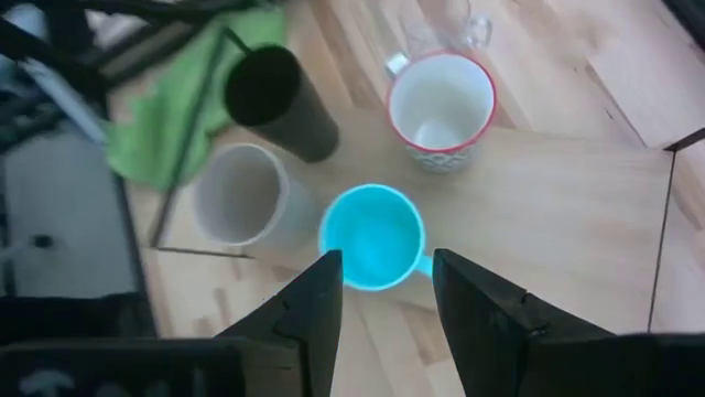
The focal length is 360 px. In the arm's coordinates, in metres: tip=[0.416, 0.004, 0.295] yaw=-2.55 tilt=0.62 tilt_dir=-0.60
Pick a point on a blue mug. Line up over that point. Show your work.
Blue mug: pixel (372, 224)
Going straight down, the gripper lands at: (434, 273)
Offset right in the image ≈ -0.057 m
Offset up in the image ≈ 0.049 m
Image right, in the arm's axes = (cos(yaw), sin(yaw)) = (cos(-2.55), sin(-2.55)) = (-0.830, -0.558)
Image up, in the arm's axes = (-sin(yaw), cos(yaw)) = (0.558, -0.830)
Move = offset right · image right + offset up · image up = -0.057 · (-0.830, -0.558) + 0.049 · (0.558, -0.830) = (0.075, -0.009) m
Target = tip + move = (0.416, 0.004) + (0.075, -0.009) = (0.491, -0.005) m
Length of the move = √(0.075² + (-0.009)²) = 0.076 m
Lined up already (within 0.02 m)? 0.076 ≥ 0.02, so no
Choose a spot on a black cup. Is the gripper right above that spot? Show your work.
Black cup: pixel (292, 127)
Going straight down, the gripper lands at: (434, 273)
Offset right in the image ≈ -0.107 m
Offset up in the image ≈ 0.121 m
Image right, in the arm's axes = (cos(yaw), sin(yaw)) = (cos(-2.55), sin(-2.55)) = (-0.830, -0.558)
Image up, in the arm's axes = (-sin(yaw), cos(yaw)) = (0.558, -0.830)
Move = offset right · image right + offset up · image up = -0.107 · (-0.830, -0.558) + 0.121 · (0.558, -0.830) = (0.156, -0.041) m
Target = tip + move = (0.416, 0.004) + (0.156, -0.041) = (0.572, -0.037) m
Length of the move = √(0.156² + (-0.041)²) = 0.161 m
Lined up (within 0.02 m)? 0.161 ≥ 0.02, so no
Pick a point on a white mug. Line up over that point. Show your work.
White mug: pixel (256, 208)
Going straight down, the gripper lands at: (434, 273)
Offset right in the image ≈ -0.172 m
Offset up in the image ≈ 0.065 m
Image right, in the arm's axes = (cos(yaw), sin(yaw)) = (cos(-2.55), sin(-2.55)) = (-0.830, -0.558)
Image up, in the arm's axes = (-sin(yaw), cos(yaw)) = (0.558, -0.830)
Move = offset right · image right + offset up · image up = -0.172 · (-0.830, -0.558) + 0.065 · (0.558, -0.830) = (0.179, 0.042) m
Target = tip + move = (0.416, 0.004) + (0.179, 0.042) = (0.595, 0.046) m
Length of the move = √(0.179² + 0.042²) = 0.184 m
Lined up already (within 0.02 m)? 0.184 ≥ 0.02, so no
